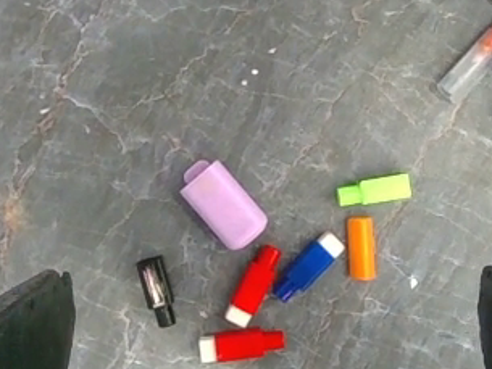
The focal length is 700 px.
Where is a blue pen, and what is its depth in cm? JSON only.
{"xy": [325, 248], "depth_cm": 33.7}
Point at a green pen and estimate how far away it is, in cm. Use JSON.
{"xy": [383, 189], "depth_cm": 33.8}
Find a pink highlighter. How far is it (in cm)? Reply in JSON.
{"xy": [216, 197], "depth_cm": 32.4}
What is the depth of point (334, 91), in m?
0.345
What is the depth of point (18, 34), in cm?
32.9
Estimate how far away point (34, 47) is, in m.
0.330
